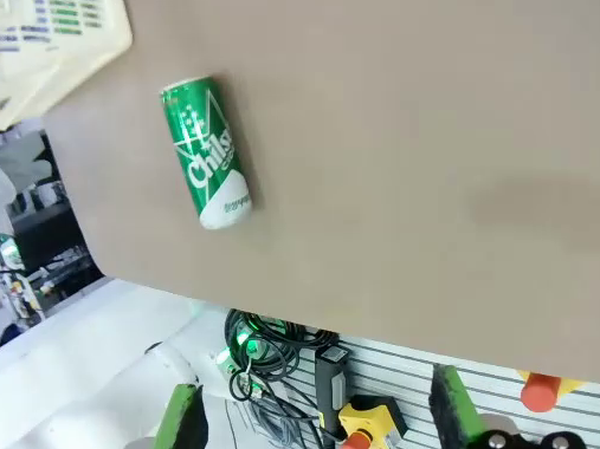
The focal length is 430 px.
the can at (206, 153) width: 5.2 cm
